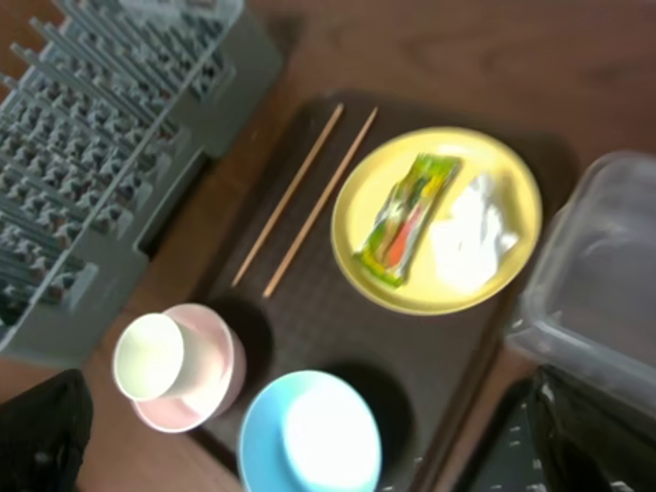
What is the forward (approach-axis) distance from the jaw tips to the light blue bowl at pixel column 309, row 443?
approx. 211 millimetres
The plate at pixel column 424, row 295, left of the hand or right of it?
right
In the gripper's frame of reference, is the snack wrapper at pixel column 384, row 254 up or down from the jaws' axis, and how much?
down: 112 millimetres
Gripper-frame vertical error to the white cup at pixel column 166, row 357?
down: 181 millimetres
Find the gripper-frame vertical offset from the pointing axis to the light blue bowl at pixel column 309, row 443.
down: 252 millimetres
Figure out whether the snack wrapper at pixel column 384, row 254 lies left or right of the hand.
right
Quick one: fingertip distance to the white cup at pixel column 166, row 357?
approx. 324 millimetres
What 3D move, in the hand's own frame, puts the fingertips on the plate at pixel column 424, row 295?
right: 109 millimetres, down: 137 millimetres, forward: 274 millimetres
